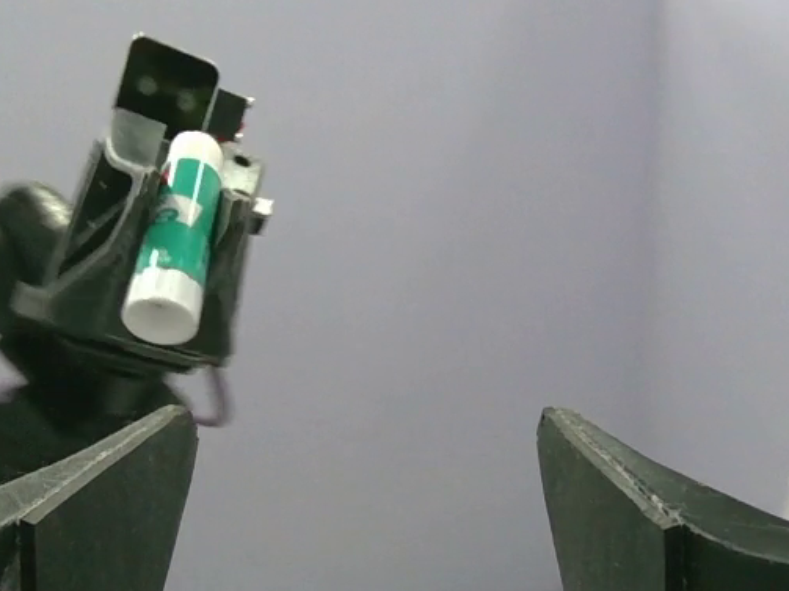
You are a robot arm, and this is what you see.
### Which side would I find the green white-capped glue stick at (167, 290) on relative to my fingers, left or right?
left

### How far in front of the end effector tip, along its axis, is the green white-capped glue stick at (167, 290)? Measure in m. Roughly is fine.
0.04

